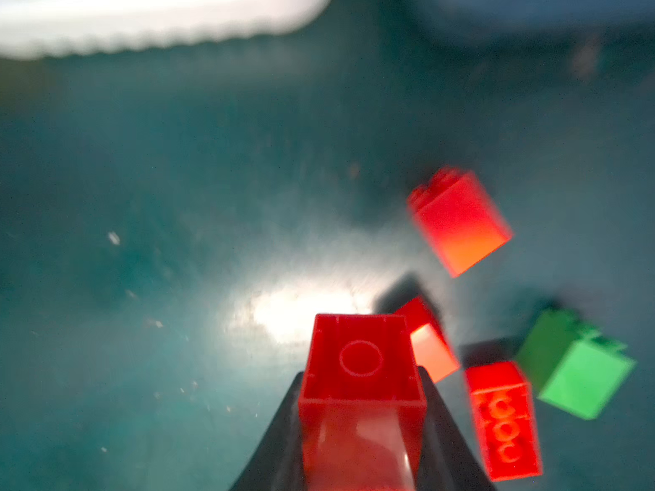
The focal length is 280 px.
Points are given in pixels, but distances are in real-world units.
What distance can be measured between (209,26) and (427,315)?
0.20 metres

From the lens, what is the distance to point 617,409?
18.0 cm

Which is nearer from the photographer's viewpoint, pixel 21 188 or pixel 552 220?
pixel 552 220

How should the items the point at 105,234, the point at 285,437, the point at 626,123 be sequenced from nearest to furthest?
the point at 285,437, the point at 626,123, the point at 105,234

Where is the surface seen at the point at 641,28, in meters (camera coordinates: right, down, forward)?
(0.161, -0.103, 0.122)

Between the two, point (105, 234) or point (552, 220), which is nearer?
point (552, 220)

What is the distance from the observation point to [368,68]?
0.15 meters

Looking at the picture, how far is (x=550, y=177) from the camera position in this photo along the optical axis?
0.15 metres

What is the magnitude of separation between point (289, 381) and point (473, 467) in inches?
6.77

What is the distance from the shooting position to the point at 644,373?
6.74 inches

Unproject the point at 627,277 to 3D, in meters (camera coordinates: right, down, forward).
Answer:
(0.183, 0.019, 0.158)

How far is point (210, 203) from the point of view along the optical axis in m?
0.19

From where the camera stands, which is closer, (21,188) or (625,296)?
(625,296)

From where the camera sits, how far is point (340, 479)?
80 millimetres

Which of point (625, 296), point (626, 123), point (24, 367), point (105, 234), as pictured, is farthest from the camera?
point (24, 367)

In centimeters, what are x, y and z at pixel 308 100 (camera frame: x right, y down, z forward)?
(-1.0, -8.0, 16.1)

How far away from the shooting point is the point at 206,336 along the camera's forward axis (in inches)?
8.44

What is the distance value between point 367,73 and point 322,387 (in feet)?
0.48

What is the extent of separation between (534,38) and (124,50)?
9.14 inches

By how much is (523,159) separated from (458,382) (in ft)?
0.47

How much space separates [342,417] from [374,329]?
3.0 centimetres

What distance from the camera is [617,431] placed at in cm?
18.4

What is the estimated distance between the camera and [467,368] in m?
0.19
